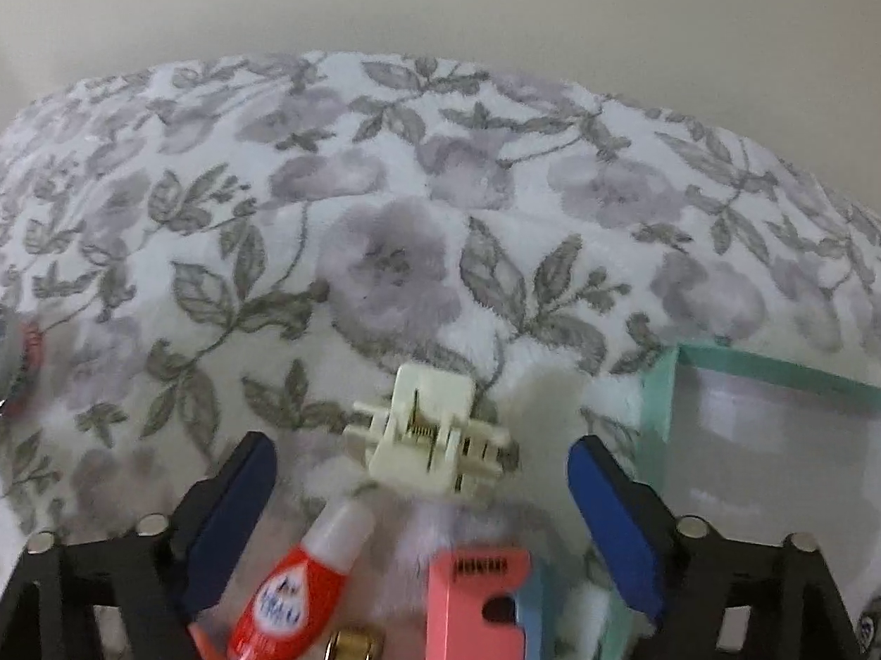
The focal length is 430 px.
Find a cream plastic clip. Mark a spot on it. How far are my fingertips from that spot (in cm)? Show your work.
Where the fingertips would meet: pixel (422, 438), depth ≈ 12.9 cm
Cream plastic clip: pixel (432, 432), depth ≈ 12.0 cm
Forward = object depth - fingertip depth = 12.0 - 12.9 = -0.9 cm
Right of the fingertips ≈ 0.3 cm
Down from the fingertips ≈ -0.4 cm
Distance = √(forward² + right² + down²) = √((-0.9)² + 0.3² + (-0.4)²) = 1.0 cm
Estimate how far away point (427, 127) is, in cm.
24.3
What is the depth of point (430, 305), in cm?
18.5
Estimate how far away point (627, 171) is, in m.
0.217
